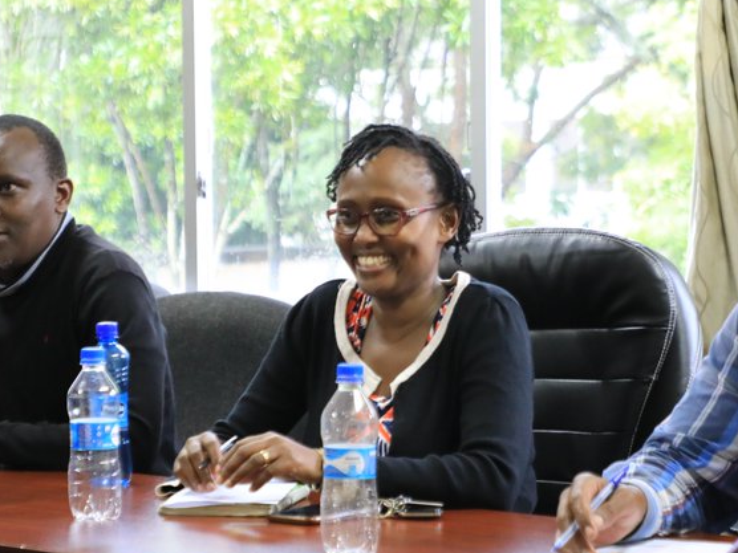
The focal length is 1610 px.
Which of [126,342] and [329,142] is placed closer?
[126,342]

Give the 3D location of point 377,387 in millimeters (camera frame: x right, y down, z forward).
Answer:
(14, 186, 2676)

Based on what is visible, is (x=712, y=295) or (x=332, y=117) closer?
(x=712, y=295)

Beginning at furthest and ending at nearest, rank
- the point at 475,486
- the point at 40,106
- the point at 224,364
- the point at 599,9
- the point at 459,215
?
the point at 40,106 > the point at 599,9 > the point at 224,364 > the point at 459,215 > the point at 475,486

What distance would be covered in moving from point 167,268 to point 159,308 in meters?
1.82

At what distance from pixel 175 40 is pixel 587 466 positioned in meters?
2.97

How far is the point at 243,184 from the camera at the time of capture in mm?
5312

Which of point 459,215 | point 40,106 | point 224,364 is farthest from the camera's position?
point 40,106

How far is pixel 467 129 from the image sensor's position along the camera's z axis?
4.82 metres

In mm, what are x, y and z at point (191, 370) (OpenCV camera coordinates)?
(-389, 207, 3527)

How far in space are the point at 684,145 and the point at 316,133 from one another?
49.3 inches

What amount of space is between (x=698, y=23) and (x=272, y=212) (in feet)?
5.60

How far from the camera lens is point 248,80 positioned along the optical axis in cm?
527

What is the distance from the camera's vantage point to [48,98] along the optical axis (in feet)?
18.8

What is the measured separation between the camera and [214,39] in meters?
5.33

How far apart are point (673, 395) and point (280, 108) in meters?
2.69

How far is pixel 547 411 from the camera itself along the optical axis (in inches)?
114

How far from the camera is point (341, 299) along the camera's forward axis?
2.83 meters

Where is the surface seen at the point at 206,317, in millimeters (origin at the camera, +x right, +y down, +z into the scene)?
(-357, 91, 3538)

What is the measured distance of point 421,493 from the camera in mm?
2372

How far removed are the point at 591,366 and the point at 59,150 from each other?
1.16m

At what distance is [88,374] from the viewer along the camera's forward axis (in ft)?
8.54

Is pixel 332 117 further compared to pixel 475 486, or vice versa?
pixel 332 117
